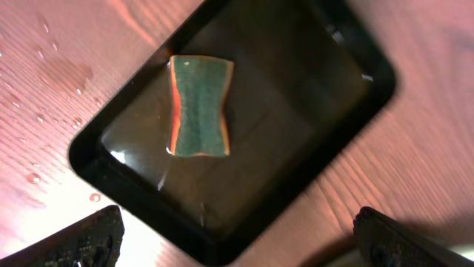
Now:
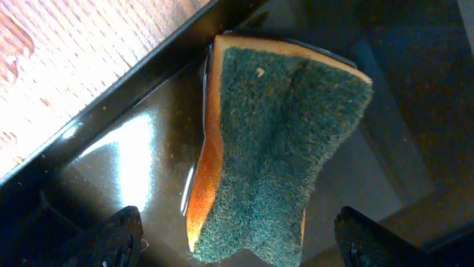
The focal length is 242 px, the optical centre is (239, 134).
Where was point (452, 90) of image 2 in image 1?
[280, 67]
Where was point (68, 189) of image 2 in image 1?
[105, 145]
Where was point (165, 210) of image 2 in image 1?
[157, 151]
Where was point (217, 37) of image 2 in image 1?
[171, 57]
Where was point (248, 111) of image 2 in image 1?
[183, 79]
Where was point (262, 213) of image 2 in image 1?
[200, 128]
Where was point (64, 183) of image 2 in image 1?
[103, 142]
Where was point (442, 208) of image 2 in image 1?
[304, 129]
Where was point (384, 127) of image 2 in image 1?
[256, 89]
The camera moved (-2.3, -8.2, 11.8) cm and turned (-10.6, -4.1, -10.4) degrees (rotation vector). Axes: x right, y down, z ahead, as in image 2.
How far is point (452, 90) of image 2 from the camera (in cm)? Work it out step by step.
Same point in image 1: (280, 67)
Lens distortion: small
Corrected for the turn = (280, 67) rotated by (10.6, 4.1, 10.4) degrees = (318, 25)
Shift in x = 318 - 452 = -134 px
Pixels from centre = 318 - 239 = 79 px
Depth = (focal length * move right - pixels from centre * move ahead) / shift = (242 * (-2.3) - 79 * 11.8) / (-134) = (-556.6 - 932.2) / (-134) = -1488.8 / (-134) = 11.1 cm
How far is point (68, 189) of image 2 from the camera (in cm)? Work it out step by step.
Same point in image 1: (105, 145)
Lens distortion: small
Corrected for the turn = (105, 145) rotated by (10.6, 4.1, 10.4) degrees = (129, 78)
Shift in y = 78 - 189 = -111 px
Pixels from centre = 78 - 134 = -56 px
Depth = (focal length * move down - pixels from centre * move ahead) / shift = (242 * (-8.2) - (-56) * 11.8) / (-111) = (-1984.4 - (-660.8)) / (-111) = -1323.6 / (-111) = 11.9 cm
